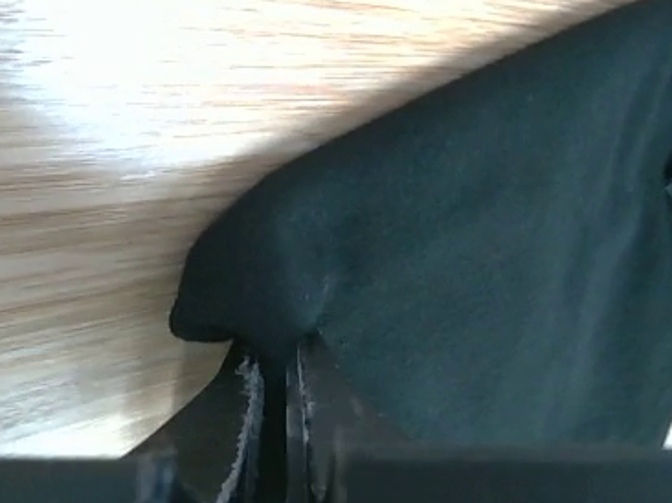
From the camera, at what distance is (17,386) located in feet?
0.391

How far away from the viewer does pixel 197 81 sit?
11.4 centimetres

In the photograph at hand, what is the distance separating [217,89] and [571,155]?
4.03 inches

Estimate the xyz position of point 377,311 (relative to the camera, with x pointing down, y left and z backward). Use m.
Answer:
(0.013, -0.009, -0.161)

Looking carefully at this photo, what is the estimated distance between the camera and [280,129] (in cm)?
13.1

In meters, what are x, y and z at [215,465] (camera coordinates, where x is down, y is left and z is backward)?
(0.023, 0.013, -0.076)

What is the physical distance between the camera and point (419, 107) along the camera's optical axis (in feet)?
0.492

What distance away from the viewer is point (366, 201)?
5.71 inches

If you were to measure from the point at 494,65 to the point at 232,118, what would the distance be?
2.71 inches

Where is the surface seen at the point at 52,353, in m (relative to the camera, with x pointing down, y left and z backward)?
(0.017, 0.049, -0.121)

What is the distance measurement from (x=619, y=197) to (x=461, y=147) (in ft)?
0.253

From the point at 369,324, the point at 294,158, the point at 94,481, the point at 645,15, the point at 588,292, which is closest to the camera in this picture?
the point at 94,481

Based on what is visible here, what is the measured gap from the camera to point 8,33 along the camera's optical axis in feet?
0.300

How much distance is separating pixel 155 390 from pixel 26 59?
0.072 meters

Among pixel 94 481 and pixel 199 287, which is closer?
pixel 94 481

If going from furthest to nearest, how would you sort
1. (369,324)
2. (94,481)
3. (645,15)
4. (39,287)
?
(645,15), (369,324), (39,287), (94,481)

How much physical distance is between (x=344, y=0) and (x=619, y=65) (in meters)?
0.087

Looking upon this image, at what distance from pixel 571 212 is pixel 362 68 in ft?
0.278

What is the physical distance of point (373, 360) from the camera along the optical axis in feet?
0.544

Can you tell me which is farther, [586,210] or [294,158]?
[586,210]

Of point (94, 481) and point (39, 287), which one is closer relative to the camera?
point (94, 481)

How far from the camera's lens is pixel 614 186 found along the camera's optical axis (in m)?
0.206

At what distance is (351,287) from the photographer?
0.152m
